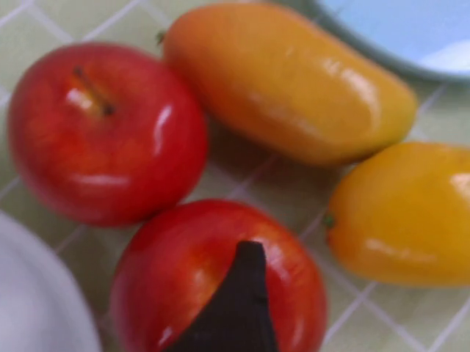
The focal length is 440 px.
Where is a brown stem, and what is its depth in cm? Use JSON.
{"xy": [108, 109], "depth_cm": 16.4}
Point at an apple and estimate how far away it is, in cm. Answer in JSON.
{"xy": [108, 133], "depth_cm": 16.1}
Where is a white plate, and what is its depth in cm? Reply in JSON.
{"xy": [45, 313], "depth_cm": 20.5}
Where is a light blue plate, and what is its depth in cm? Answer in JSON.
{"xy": [418, 37], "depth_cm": 26.1}
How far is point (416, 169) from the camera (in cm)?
17.4
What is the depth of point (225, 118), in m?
0.20
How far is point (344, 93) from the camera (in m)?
0.19
